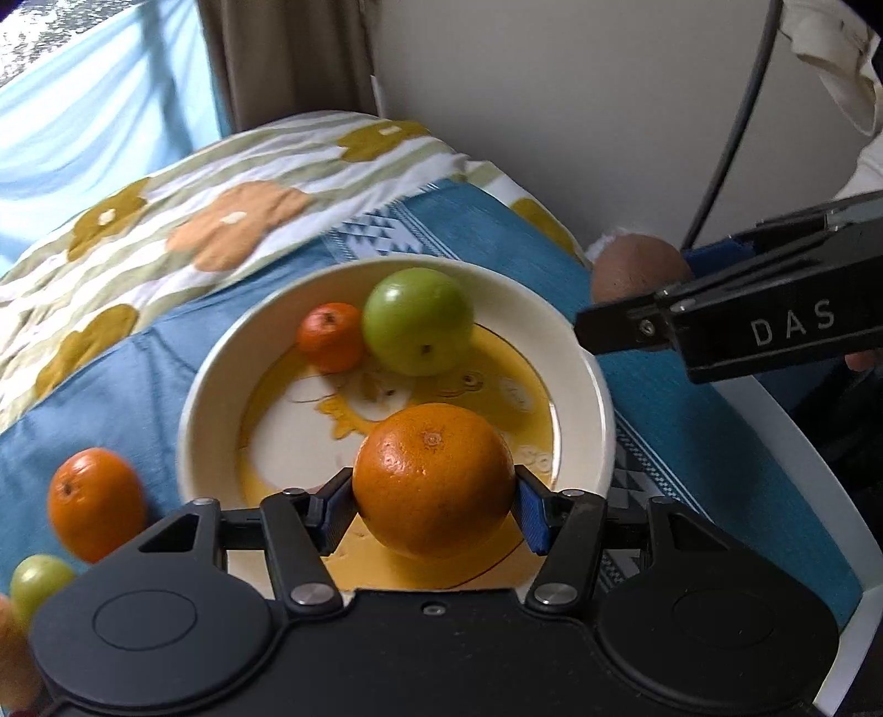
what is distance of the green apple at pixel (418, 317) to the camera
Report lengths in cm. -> 18.6
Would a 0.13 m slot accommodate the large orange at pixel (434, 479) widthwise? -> Yes.
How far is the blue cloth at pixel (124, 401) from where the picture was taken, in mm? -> 217
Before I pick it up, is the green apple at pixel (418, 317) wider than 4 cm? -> Yes.
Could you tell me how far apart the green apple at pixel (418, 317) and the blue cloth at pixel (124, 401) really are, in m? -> 0.206
